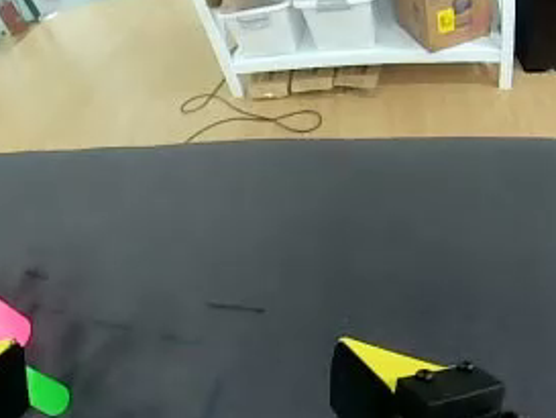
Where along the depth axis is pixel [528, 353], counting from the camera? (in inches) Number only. 9
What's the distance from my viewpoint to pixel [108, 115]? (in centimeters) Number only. 200
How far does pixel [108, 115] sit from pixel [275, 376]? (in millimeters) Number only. 2004
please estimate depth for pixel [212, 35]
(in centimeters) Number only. 153
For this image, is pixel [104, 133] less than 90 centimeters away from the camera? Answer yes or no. no
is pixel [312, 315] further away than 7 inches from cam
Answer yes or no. yes
